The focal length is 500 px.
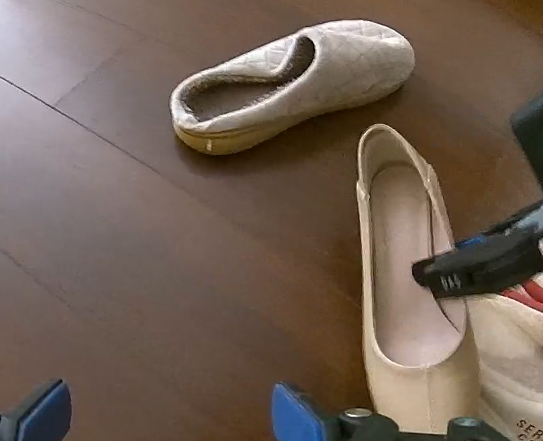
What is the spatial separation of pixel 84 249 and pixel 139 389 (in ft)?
0.424

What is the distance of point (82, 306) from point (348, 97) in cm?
31.5

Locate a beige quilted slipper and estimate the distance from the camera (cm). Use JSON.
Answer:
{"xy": [294, 83], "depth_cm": 43.9}

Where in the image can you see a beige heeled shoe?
[407, 278]

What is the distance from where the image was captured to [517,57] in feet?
2.044

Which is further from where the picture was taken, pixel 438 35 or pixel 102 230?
pixel 438 35

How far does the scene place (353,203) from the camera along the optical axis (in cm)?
45.6

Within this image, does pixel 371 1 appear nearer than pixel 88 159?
No

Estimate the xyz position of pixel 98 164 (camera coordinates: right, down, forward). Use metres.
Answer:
(-0.157, -0.054, 0.443)

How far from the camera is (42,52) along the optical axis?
0.515 m

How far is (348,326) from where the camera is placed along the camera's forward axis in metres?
0.397

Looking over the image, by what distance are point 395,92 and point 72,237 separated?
371mm

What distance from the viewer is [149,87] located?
0.499 metres

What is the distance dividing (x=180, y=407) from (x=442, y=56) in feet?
1.672

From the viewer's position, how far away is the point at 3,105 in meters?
0.471

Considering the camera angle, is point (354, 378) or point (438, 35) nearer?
point (354, 378)

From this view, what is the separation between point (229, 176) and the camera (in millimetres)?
453

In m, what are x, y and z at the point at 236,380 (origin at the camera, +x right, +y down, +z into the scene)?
(-0.024, 0.119, 0.363)

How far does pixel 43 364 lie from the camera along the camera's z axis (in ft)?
1.138
